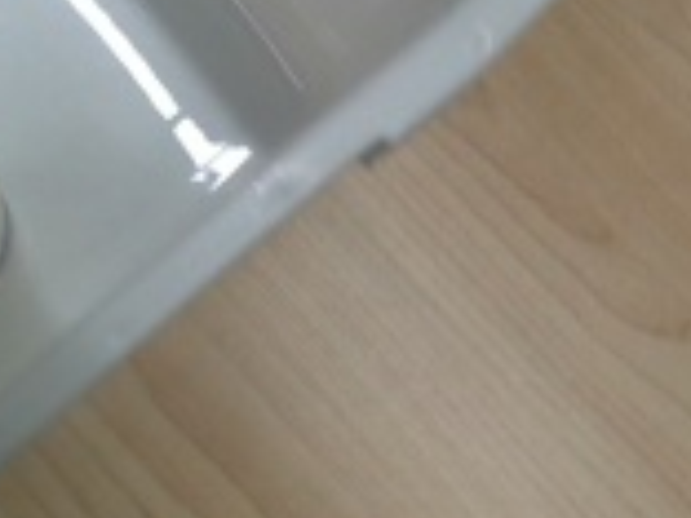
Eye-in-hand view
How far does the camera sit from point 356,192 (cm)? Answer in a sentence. In camera coordinates, point 356,192 has a depth of 23.8 cm.
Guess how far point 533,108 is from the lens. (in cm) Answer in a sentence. The camera sees point 533,108 at a depth of 25.0 cm.
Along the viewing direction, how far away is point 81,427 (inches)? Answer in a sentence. The camera sees point 81,427 at a depth of 8.6 in.
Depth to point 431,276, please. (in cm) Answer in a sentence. The camera sees point 431,276 at a depth of 24.0 cm.
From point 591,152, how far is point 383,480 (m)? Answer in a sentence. Between point 591,152 and point 383,480, the distance is 0.100 m.
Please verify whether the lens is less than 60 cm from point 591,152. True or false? True.
